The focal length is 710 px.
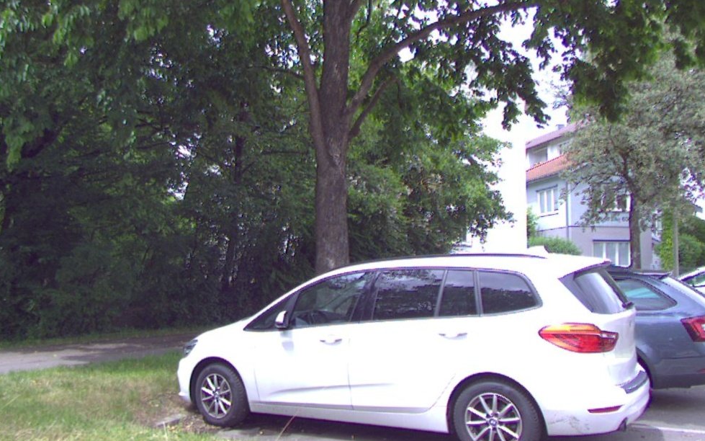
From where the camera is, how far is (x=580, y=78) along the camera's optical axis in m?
13.9

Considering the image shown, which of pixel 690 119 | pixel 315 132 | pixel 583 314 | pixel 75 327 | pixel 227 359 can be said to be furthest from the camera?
pixel 690 119

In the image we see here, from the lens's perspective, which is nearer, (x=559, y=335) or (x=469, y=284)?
(x=559, y=335)

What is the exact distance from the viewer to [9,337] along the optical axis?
44.1 ft

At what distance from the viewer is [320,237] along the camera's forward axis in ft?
37.8

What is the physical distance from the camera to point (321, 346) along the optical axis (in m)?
6.58

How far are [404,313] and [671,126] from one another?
19089mm

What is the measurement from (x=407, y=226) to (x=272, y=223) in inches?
212

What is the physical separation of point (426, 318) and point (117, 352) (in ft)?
21.9

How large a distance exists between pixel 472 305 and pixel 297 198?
11144 millimetres

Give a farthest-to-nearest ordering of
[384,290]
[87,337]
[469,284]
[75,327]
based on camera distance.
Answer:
[75,327]
[87,337]
[384,290]
[469,284]

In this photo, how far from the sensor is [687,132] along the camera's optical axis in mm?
21225

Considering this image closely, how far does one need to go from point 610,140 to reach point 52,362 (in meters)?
17.8

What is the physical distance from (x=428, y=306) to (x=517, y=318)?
2.58 feet

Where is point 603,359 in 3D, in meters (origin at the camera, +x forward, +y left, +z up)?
(5.64, -1.79, -0.99)

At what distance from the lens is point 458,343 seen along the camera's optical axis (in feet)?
19.7

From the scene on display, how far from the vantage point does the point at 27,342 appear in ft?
40.9

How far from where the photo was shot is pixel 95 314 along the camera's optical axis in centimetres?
1549

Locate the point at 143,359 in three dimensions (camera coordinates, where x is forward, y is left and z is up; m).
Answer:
(9.56, 2.88, -1.87)

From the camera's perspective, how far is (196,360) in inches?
286

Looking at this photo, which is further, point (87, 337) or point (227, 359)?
point (87, 337)

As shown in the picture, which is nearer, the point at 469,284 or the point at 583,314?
the point at 583,314

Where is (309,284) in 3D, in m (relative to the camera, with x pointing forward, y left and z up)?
(6.92, 0.42, -0.59)
